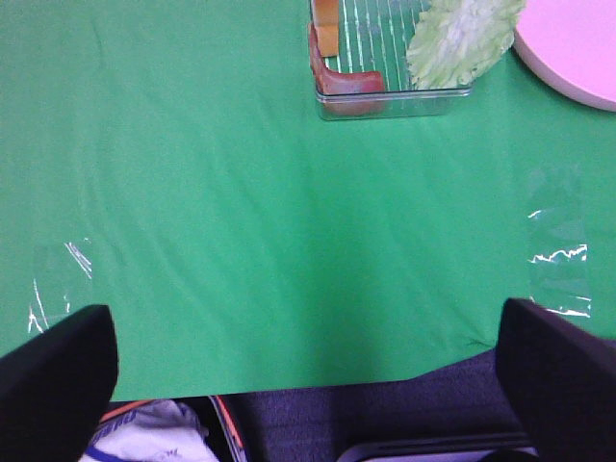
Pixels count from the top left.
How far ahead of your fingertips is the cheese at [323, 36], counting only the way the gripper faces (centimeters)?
33.4 cm

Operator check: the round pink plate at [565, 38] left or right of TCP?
right

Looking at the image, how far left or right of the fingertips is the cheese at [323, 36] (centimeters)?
2.0 cm right

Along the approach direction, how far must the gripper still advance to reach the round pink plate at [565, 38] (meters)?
0.358 m

